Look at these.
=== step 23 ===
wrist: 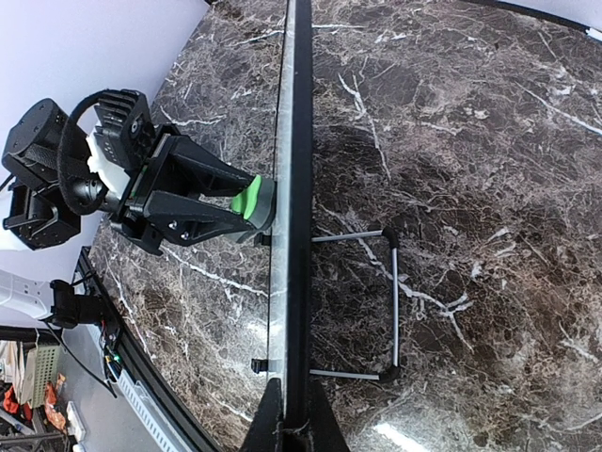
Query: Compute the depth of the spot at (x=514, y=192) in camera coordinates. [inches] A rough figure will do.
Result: 10 inches or so.
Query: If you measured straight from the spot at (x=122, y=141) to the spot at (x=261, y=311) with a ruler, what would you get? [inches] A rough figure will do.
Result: 11 inches or so.
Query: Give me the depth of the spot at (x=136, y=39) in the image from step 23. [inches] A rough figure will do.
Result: The spot at (x=136, y=39) in the image from step 23 sits about 23 inches away.
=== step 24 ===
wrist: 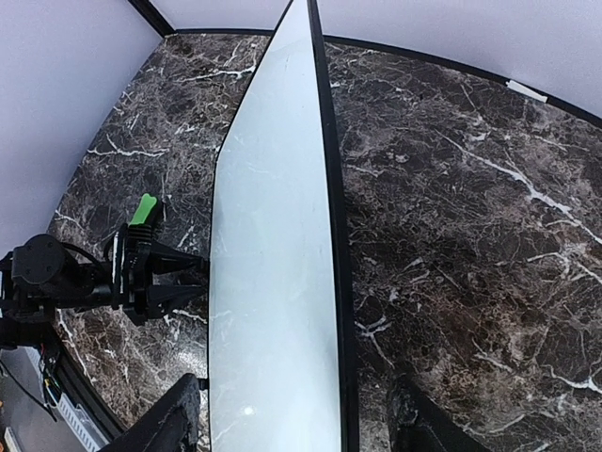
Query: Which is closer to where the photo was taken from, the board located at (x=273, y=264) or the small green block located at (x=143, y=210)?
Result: The board sits closer.
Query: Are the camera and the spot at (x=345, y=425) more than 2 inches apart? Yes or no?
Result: Yes
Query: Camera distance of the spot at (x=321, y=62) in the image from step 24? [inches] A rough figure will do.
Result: I'd say 6 inches.
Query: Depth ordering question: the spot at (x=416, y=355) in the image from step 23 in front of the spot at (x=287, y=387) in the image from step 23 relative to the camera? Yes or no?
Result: No
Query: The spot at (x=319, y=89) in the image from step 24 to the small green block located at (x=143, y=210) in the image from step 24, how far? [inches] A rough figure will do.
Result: It's about 16 inches.
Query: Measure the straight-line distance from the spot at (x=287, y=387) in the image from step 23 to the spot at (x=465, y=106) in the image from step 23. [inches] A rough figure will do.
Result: Just about 13 inches.
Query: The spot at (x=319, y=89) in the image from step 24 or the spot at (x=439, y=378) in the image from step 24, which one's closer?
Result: The spot at (x=319, y=89) in the image from step 24 is closer.
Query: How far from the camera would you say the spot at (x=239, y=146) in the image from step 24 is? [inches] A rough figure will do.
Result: Maybe 12 inches.
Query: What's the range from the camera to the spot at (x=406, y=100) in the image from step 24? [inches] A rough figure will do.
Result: It's 15 inches away.
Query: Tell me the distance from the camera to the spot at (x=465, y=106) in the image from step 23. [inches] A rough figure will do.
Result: Estimated at 12 inches.
